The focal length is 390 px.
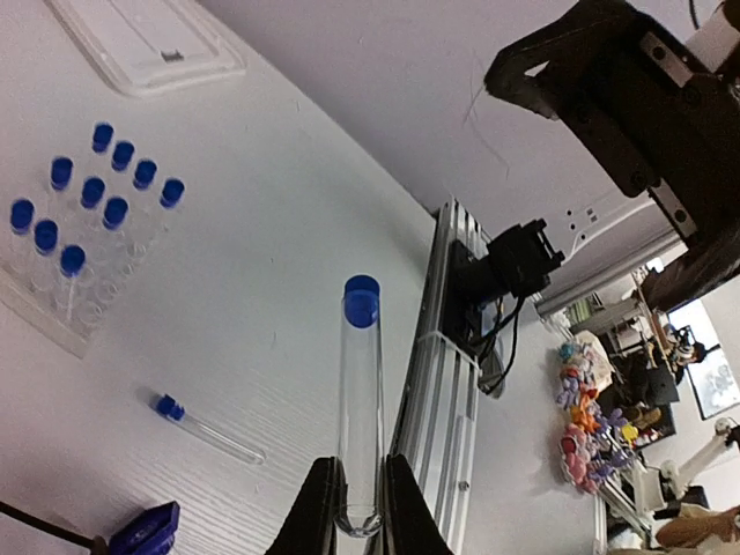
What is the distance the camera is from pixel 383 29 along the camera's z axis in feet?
1.653

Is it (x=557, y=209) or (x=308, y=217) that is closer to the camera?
(x=308, y=217)

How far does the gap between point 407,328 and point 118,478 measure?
0.331m

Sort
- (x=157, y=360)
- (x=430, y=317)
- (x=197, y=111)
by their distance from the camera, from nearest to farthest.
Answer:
1. (x=157, y=360)
2. (x=197, y=111)
3. (x=430, y=317)

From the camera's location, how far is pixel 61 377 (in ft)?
0.601

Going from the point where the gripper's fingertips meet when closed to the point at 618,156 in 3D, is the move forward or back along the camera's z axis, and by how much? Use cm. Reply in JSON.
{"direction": "forward", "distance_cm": 4.5}

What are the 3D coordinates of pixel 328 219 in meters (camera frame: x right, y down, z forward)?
(-0.033, -0.057, 0.428)

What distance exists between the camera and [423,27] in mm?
491

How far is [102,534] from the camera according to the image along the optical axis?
6.14 inches

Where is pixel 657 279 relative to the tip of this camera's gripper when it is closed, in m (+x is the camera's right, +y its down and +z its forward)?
(0.112, -0.050, 0.026)

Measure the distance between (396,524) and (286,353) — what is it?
25.8cm

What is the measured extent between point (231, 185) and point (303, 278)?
0.110m

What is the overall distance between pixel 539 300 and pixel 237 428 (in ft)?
2.221

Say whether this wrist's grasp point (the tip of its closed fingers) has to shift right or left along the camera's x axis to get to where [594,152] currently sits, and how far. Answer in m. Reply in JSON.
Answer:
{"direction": "right", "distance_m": 0.104}

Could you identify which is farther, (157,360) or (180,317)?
(180,317)

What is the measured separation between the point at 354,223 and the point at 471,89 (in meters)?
0.292

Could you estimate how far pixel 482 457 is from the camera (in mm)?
418

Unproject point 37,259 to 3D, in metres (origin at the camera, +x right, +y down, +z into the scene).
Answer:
(-0.209, -0.007, 0.197)

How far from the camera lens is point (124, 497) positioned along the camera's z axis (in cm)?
17.7

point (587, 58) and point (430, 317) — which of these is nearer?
point (587, 58)

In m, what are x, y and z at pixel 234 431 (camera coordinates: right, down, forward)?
(-0.087, 0.112, 0.250)

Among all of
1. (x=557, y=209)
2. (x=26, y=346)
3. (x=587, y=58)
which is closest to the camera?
(x=587, y=58)

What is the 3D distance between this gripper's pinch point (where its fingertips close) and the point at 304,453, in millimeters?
209

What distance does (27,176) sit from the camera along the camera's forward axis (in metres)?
0.208

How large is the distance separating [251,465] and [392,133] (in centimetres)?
53.0

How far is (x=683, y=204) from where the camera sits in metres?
0.126

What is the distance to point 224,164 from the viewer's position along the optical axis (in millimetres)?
354
